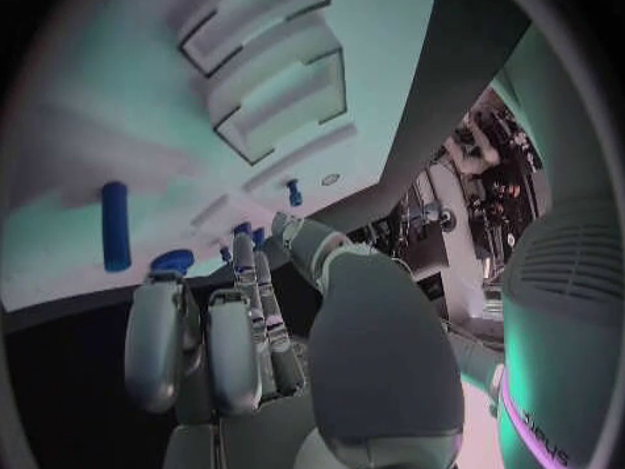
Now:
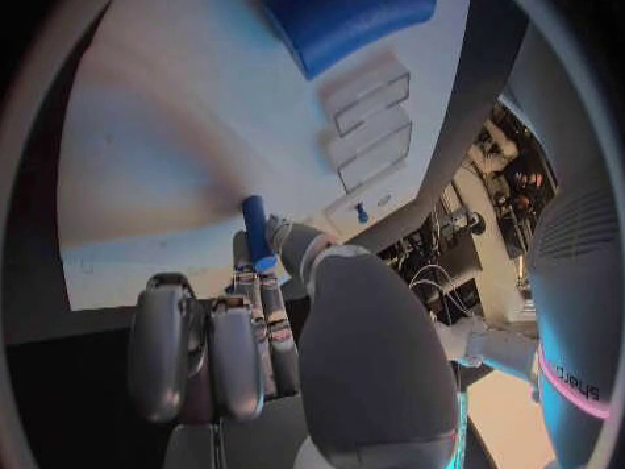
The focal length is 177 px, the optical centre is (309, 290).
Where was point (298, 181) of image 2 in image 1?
[185, 152]
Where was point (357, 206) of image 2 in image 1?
[289, 183]
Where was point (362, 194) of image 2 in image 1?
[291, 168]
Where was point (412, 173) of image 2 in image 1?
[370, 148]
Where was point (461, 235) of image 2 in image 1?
[431, 228]
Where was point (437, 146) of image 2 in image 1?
[405, 118]
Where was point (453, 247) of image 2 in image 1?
[422, 239]
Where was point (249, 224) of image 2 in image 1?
[112, 220]
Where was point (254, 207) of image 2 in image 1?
[118, 197]
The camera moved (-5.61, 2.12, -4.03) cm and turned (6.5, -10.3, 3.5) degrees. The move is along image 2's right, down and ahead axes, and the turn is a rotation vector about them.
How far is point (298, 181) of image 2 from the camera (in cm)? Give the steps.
Same point in image 1: (185, 152)
Lens distortion: too large to triangulate
Estimated depth ≈ 14.4 cm
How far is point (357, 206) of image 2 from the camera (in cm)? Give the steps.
Same point in image 1: (289, 183)
Lens distortion: too large to triangulate
Estimated depth ≈ 21.6 cm
